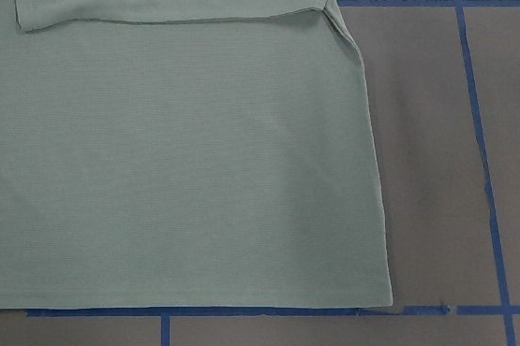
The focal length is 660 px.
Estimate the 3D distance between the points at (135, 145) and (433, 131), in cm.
38.1
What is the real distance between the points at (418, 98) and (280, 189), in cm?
22.2
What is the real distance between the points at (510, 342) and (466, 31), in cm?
39.4
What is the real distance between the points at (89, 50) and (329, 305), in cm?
43.3
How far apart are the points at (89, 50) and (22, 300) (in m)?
0.321
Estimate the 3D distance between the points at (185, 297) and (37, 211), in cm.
20.5
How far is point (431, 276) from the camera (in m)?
0.774
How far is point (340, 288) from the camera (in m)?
0.763
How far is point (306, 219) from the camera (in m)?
0.794
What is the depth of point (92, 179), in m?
0.811
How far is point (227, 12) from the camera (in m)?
0.888
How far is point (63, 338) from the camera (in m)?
0.744
